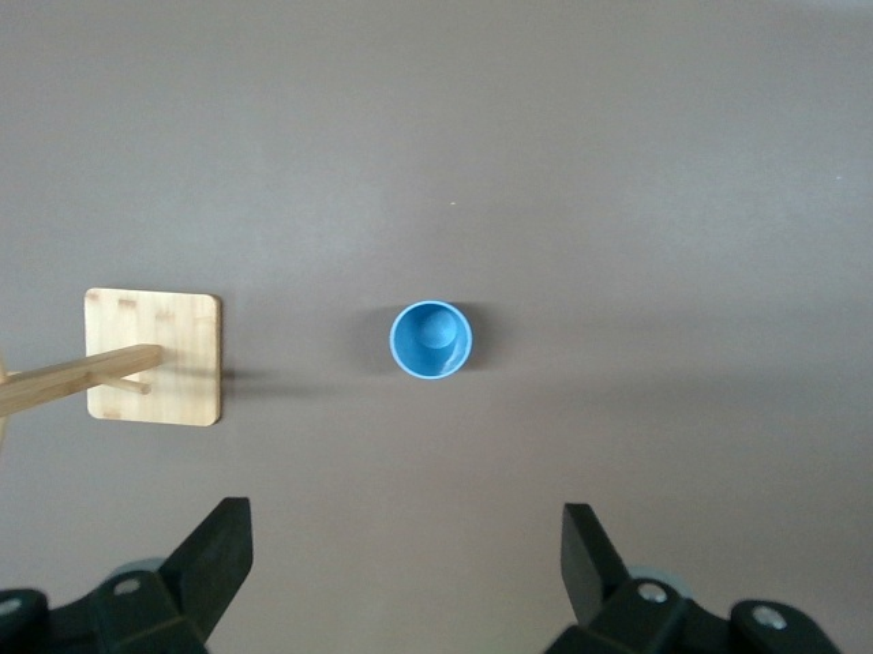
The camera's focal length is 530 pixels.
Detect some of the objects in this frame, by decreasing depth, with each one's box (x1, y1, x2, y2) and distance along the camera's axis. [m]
1. blue cup: [390, 300, 473, 380], 0.608 m
2. wooden mug rack: [0, 289, 221, 439], 0.598 m

